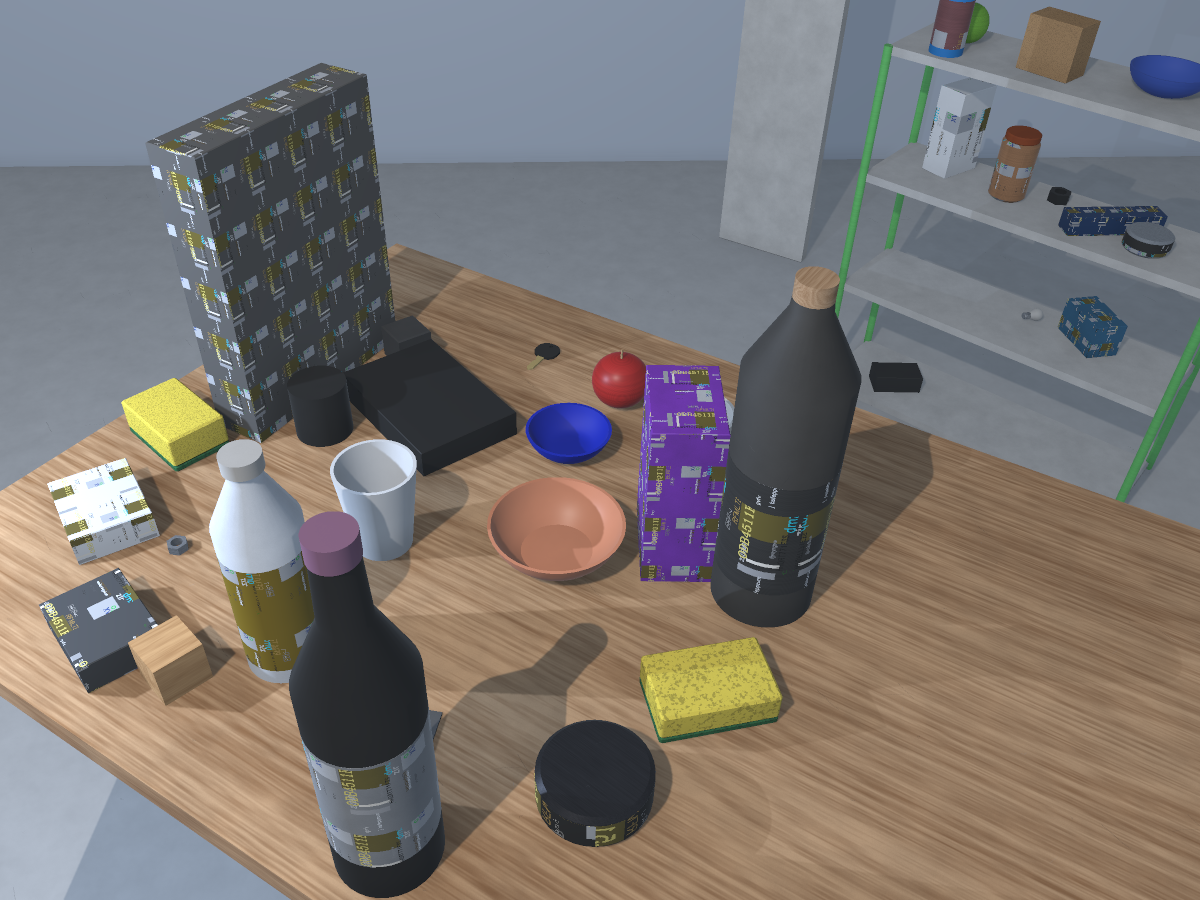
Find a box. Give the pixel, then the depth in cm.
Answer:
(681, 472), 83.9 cm

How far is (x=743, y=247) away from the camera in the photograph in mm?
3042

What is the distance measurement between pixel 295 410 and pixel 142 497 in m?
0.16

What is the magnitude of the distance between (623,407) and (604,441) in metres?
0.08

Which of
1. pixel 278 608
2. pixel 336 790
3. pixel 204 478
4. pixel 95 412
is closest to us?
pixel 336 790

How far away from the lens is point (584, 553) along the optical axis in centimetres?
93.9

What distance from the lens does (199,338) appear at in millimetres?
999

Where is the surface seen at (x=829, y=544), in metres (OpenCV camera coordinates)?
(0.209, 0.086, 0.962)

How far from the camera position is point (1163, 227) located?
1968mm

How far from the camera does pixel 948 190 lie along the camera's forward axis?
214.2cm

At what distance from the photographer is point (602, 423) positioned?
105.5 centimetres

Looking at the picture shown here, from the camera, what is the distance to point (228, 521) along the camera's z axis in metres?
0.73

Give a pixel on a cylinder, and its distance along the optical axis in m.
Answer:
(320,405), 1.016 m

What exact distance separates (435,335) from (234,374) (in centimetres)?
26.4

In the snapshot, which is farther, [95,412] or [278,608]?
[95,412]

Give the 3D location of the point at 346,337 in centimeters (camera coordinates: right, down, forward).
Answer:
(-26.8, -11.9, 111.4)

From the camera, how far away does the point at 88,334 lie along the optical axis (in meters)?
2.62

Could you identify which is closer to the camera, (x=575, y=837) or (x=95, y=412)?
(x=575, y=837)

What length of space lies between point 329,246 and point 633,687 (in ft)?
1.74
